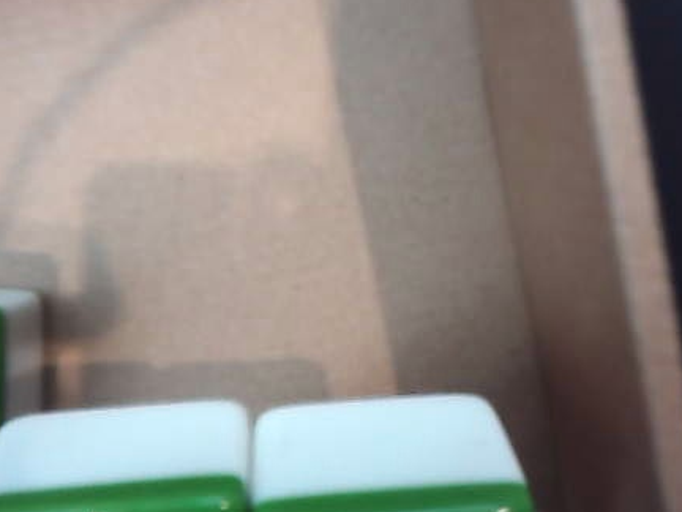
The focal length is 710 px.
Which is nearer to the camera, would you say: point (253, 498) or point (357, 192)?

point (253, 498)

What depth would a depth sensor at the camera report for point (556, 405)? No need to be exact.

~14 cm

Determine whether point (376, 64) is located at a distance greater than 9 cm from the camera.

yes

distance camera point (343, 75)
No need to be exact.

~14 cm

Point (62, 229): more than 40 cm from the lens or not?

no

